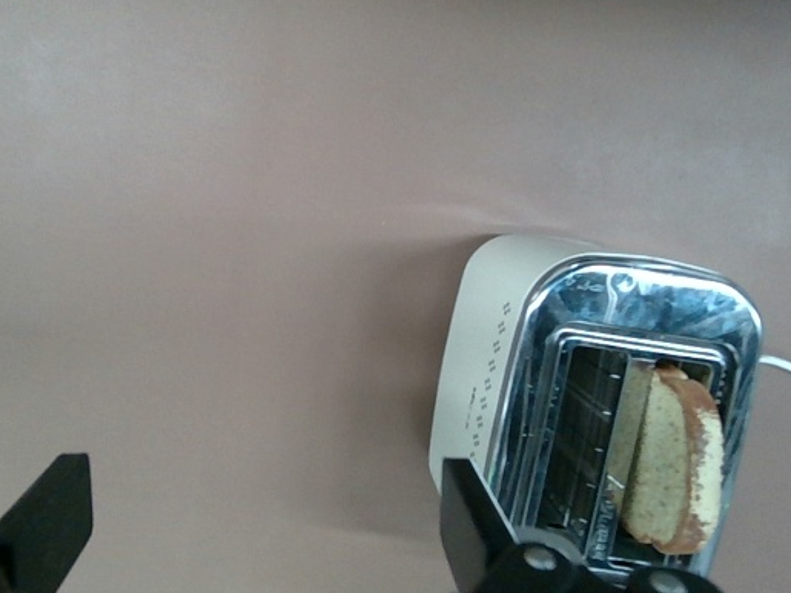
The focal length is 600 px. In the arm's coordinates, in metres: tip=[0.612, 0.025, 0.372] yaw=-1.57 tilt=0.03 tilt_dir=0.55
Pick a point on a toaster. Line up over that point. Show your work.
Toaster: at (558, 320)
Where the gripper would land: (301, 282)
Error right in the picture ≈ 0.160 m
Error up in the picture ≈ 0.000 m
Picture right, in the arm's axes = (cos(yaw), sin(yaw)) = (cos(-1.57), sin(-1.57)) = (0.001, -1.000)
Picture up, in the arm's axes = (-sin(yaw), cos(yaw)) = (1.000, 0.001)
Move = error right · picture right + error up · picture up = 0.160 · (0.001, -1.000) + 0.000 · (1.000, 0.001) = (0.000, -0.160) m
New position = tip + move = (0.612, 0.025) + (0.000, -0.160) = (0.612, -0.135) m
Length of the move = √(0.000² + (-0.160)²) = 0.160 m
Lined up before moving (within 0.02 m)? 0.160 ≥ 0.02, so no
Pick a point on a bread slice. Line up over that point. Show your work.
Bread slice: at (670, 512)
Where the gripper would land: (301, 282)
Error right in the picture ≈ 0.221 m
Error up in the picture ≈ -0.112 m
Picture right, in the arm's axes = (cos(yaw), sin(yaw)) = (cos(-1.57), sin(-1.57)) = (0.001, -1.000)
Picture up, in the arm's axes = (-sin(yaw), cos(yaw)) = (1.000, 0.001)
Move = error right · picture right + error up · picture up = 0.221 · (0.001, -1.000) + (-0.112) · (1.000, 0.001) = (-0.112, -0.221) m
New position = tip + move = (0.612, 0.025) + (-0.112, -0.221) = (0.500, -0.196) m
Length of the move = √((-0.112)² + (-0.221)²) = 0.248 m
Lined up before moving (within 0.02 m)? 0.248 ≥ 0.02, so no
